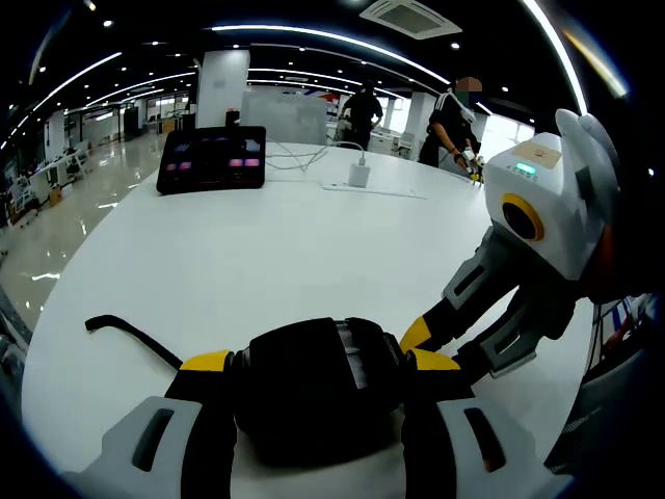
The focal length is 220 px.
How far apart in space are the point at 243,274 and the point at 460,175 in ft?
5.451

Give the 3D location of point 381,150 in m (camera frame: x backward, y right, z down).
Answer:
(-4.007, 1.105, -2.090)

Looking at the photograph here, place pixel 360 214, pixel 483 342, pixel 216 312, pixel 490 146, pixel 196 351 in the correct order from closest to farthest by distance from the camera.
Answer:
pixel 483 342 → pixel 196 351 → pixel 216 312 → pixel 360 214 → pixel 490 146

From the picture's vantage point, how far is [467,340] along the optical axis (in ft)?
0.627

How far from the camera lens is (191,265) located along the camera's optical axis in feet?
0.726

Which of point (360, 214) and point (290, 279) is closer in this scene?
point (290, 279)

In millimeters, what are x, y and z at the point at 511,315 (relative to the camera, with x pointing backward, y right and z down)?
(-91, 107, 36)

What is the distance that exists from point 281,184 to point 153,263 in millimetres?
322

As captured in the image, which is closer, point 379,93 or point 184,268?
point 184,268

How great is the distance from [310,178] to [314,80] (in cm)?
644.1

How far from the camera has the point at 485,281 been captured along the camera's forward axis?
0.372ft

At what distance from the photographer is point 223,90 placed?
10.875 ft

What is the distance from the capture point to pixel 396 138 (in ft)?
16.009

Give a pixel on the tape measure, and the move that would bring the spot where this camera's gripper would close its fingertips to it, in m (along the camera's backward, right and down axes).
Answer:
(313,399), offset (0.051, -0.008, -0.008)

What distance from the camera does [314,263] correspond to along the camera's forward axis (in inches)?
10.25

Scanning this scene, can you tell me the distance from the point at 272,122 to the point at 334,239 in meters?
0.931

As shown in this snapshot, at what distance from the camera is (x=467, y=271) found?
0.131m

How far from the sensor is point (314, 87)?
4.949m
